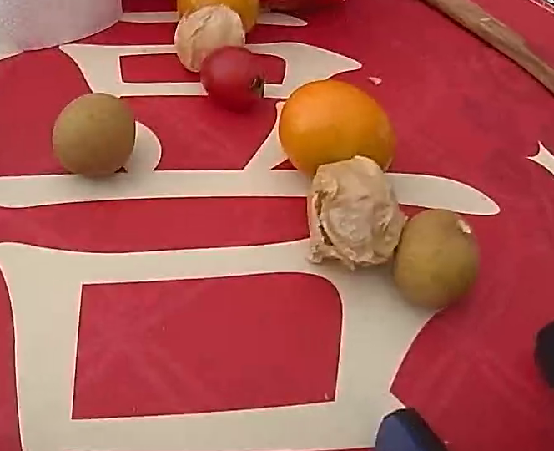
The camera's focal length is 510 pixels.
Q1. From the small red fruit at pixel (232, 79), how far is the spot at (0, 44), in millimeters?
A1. approx. 110 mm

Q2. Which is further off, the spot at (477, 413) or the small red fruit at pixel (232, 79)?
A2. the small red fruit at pixel (232, 79)

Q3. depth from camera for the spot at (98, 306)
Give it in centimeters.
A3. approx. 12.6 cm

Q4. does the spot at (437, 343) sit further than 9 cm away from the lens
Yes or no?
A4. yes

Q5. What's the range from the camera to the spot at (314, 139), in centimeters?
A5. approx. 15.1 cm

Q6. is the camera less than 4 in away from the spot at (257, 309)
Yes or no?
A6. no

